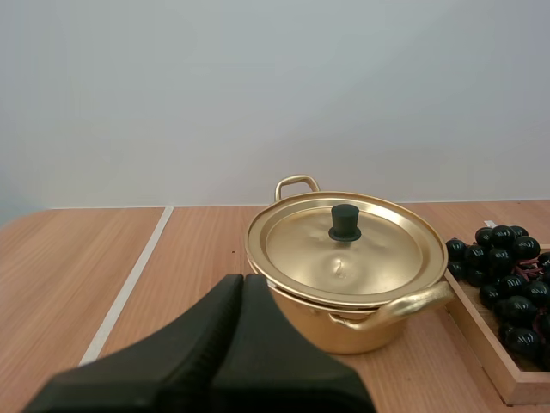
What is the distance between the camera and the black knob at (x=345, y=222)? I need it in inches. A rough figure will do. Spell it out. Eleven inches
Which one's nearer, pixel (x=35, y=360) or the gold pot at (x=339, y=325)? The gold pot at (x=339, y=325)
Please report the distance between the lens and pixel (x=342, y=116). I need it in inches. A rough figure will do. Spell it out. Eighteen inches
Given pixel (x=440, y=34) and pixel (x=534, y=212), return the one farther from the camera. Pixel (x=534, y=212)
